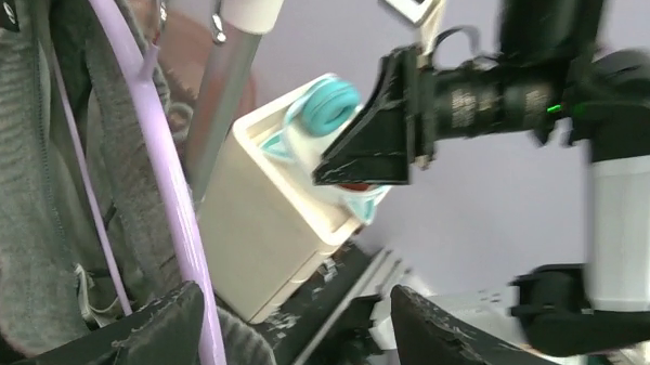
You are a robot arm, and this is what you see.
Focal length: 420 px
The side of the gripper that the grey cloth located at [20, 184] is on is the left.
The fingertips would draw level with the grey cloth located at [20, 184] after a forward move of 11.5 cm.
